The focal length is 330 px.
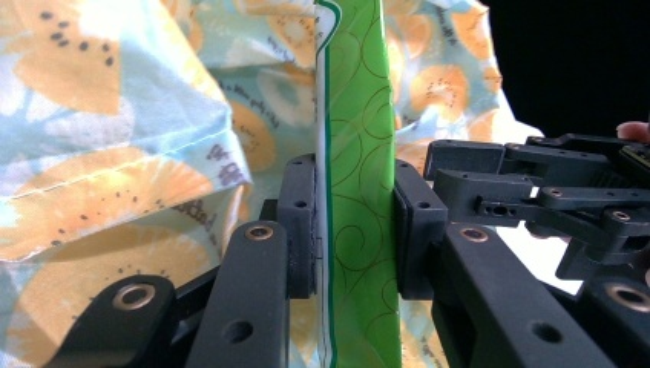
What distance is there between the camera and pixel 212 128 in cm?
8.6

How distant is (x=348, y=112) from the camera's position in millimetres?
92

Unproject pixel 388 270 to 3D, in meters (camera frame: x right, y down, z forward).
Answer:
(0.017, 0.023, 0.089)

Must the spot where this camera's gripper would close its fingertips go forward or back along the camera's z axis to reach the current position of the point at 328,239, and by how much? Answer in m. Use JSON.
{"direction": "back", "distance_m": 0.020}

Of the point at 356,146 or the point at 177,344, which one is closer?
the point at 177,344

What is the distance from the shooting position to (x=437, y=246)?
80 millimetres

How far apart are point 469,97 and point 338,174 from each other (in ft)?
0.574

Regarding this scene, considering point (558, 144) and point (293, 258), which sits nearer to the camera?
point (293, 258)

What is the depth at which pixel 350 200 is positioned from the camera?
9.0 cm

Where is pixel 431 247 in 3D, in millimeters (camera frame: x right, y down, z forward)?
(26, 15, 81)

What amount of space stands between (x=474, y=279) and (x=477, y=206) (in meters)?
0.083

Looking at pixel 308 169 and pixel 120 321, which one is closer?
pixel 120 321

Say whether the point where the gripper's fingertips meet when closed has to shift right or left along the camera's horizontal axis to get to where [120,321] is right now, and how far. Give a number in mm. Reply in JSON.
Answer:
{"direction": "left", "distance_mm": 44}

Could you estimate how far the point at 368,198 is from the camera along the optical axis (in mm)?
89

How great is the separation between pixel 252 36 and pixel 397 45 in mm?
91

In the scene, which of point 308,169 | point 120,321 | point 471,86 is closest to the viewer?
point 120,321

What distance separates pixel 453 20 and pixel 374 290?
0.589ft

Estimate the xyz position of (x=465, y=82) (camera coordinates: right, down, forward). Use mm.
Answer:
(94, -69, 223)

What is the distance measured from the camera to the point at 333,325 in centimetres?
9.4

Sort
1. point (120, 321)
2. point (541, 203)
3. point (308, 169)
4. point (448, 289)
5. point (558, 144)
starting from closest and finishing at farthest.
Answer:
1. point (120, 321)
2. point (448, 289)
3. point (308, 169)
4. point (541, 203)
5. point (558, 144)

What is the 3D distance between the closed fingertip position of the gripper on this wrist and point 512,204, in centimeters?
7.1

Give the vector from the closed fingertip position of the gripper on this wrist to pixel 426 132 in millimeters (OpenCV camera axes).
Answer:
(58, -36, 110)

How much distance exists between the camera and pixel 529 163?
0.187 meters

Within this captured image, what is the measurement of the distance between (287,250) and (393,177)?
0.118 ft

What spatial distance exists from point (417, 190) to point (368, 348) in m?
0.046

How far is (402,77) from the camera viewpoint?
0.712 feet

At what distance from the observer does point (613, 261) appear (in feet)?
0.440
